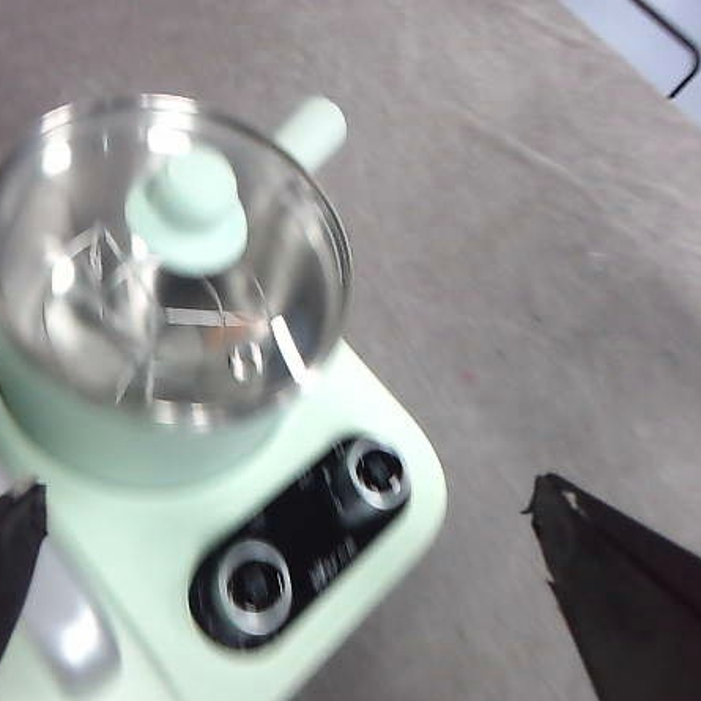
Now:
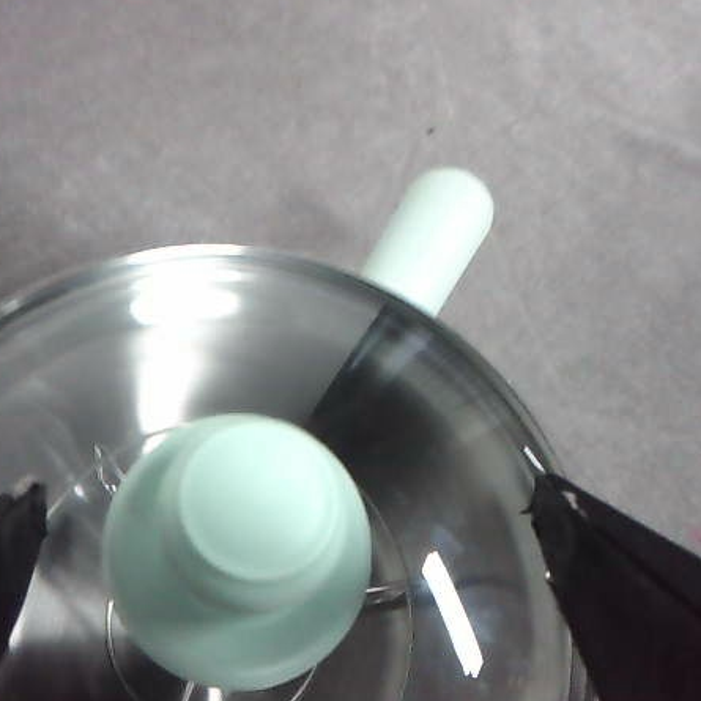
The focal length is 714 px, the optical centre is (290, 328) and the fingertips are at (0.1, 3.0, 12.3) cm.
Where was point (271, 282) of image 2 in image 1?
[211, 130]
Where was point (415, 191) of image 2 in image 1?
[300, 105]
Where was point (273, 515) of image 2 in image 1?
[208, 189]
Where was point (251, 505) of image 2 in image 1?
[200, 183]
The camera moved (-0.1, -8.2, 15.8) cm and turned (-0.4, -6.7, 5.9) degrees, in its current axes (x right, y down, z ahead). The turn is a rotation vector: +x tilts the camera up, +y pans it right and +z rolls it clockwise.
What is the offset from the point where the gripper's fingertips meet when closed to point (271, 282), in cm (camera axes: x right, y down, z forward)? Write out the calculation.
Match in image 1: (211, 130)
Lens distortion: small
Corrected for the turn = (211, 130) rotated by (0.4, 6.7, -5.9) degrees = (275, 131)
Parallax in y = 131 - 282 = -151 px
Pixels from centre = 131 - 328 = -197 px
Depth = (focal length * move down - pixels from centre * move ahead) / parallax = (714 * (-8.2) - (-197) * 15.8) / (-151) = (-5854.8 - (-3112.6)) / (-151) = -2742.2 / (-151) = 18.2 cm
Right of the camera = (x - centre x) * depth / focal length = (271 - 290) * 18.2 / 714 = -0.5 cm
Down from the camera = (y - centre y) * depth / focal length = (282 - 328) * 18.2 / 714 = -1.2 cm
Offset = (right, down, depth) - fingertips = (-0.5, -1.2, 18.2) - (0.1, 3.0, 12.3) = (-0.6, -4.2, 5.9) cm
Between the fingers? no
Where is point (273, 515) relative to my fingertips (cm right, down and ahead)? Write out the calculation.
Match in image 1: (208, 189)
Lens distortion: small
Corrected for the turn = (208, 189) rotated by (0.4, 6.7, -5.9) degrees = (278, 190)
Parallax in y = 190 - 515 = -325 px
Pixels from centre = 190 - 328 = -138 px
Depth = (focal length * move down - pixels from centre * move ahead) / parallax = (714 * (-8.2) - (-138) * 15.8) / (-325) = (-5854.8 - (-2180.4)) / (-325) = -3674.4 / (-325) = 11.3 cm
Right of the camera = (x - centre x) * depth / focal length = (273 - 290) * 11.3 / 714 = -0.3 cm
Down from the camera = (y - centre y) * depth / focal length = (515 - 328) * 11.3 / 714 = 3.0 cm
Offset = (right, down, depth) - fingertips = (-0.3, 3.0, 11.3) - (0.1, 3.0, 12.3) = (-0.4, 0.0, -1.0) cm
Between the fingers? yes
